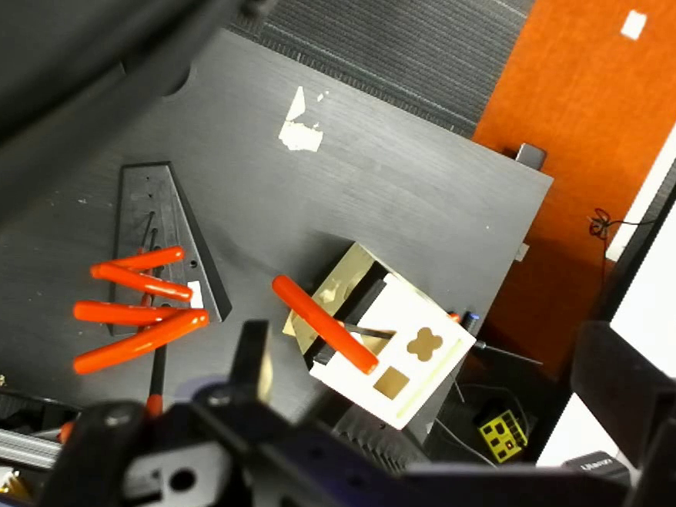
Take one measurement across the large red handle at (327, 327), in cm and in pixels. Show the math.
Real span ≈ 12.6 cm
Endpoints: (274, 279), (373, 369)
Span in the image = √((373 − 274)² + (369 − 279)²) = 134 px
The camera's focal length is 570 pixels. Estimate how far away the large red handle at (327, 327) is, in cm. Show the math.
Depth = focal length × real span ÷ span in the image = 570 × 12.6 ÷ 134 = 53.6 cm
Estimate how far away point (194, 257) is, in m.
0.678
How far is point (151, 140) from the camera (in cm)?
65.4
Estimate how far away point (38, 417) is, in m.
0.742
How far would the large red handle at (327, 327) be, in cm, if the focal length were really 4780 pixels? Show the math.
Depth = focal length × real span ÷ span in the image = 4780 × 12.6 ÷ 134 = 449.5 cm
